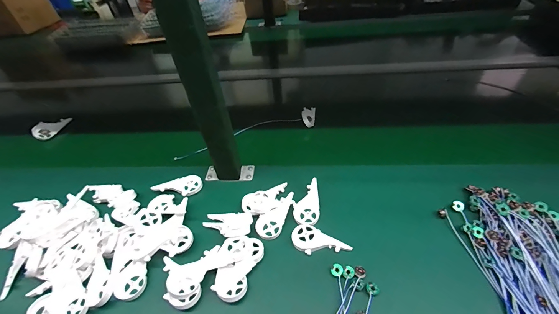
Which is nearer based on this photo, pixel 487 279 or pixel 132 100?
pixel 487 279

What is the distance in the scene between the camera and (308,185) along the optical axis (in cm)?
49.9

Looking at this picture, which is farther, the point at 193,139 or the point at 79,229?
the point at 193,139

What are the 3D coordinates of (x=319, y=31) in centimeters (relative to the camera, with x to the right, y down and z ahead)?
(18.6, -58.5, 122.2)

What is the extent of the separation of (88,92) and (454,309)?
1.853 meters

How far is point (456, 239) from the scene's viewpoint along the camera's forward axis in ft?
1.375

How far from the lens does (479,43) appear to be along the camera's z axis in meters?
1.653

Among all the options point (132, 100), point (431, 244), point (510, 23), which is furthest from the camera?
point (132, 100)

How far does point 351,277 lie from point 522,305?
21.6 centimetres

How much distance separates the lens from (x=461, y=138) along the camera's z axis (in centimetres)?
56.9

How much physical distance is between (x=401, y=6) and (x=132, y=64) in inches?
49.37

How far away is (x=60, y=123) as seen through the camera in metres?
0.728

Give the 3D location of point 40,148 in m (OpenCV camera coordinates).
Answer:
(-0.649, -0.022, 0.714)

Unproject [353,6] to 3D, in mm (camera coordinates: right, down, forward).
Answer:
(317, -648, 1131)

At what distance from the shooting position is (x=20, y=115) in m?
1.416

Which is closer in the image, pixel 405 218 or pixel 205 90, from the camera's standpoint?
pixel 205 90

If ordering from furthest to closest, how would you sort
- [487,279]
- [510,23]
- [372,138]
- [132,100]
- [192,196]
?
[132,100]
[510,23]
[372,138]
[192,196]
[487,279]

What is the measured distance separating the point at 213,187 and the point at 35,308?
1.020 feet

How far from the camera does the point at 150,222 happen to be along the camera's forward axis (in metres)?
0.457

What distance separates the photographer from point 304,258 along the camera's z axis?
1.376ft

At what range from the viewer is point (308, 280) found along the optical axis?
1.299ft

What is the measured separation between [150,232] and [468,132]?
0.678 meters

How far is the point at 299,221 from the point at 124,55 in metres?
1.218
